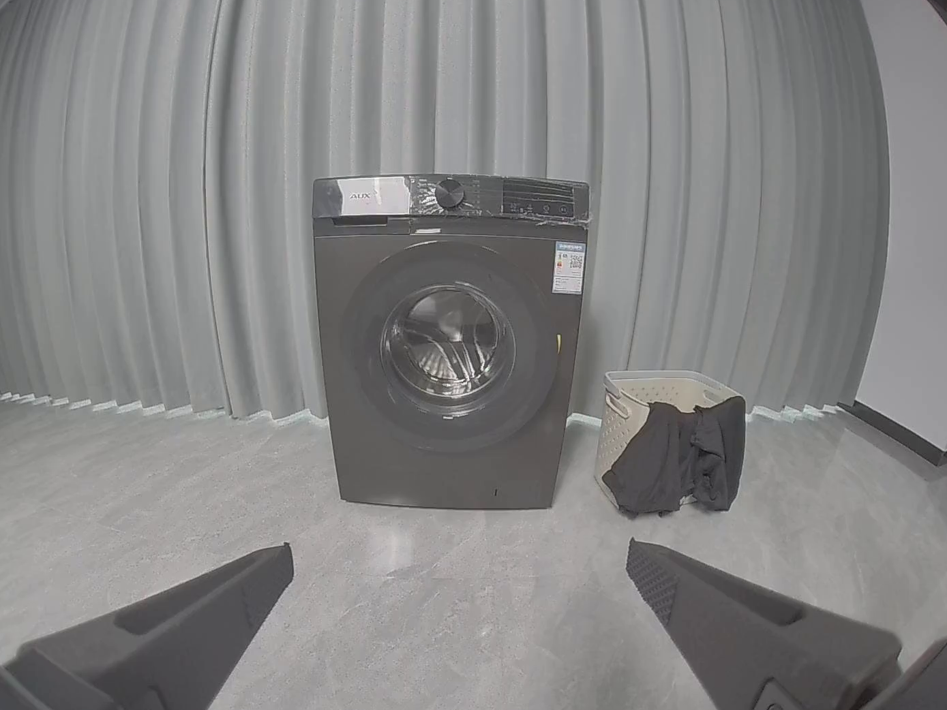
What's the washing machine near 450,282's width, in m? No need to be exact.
approx. 0.59 meters

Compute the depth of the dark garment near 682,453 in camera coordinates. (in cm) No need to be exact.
approx. 80 centimeters

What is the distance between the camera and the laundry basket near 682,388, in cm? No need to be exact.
approx. 105 centimeters

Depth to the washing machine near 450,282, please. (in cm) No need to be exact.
approx. 74 centimeters

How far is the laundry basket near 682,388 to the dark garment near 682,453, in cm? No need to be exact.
approx. 34 centimeters

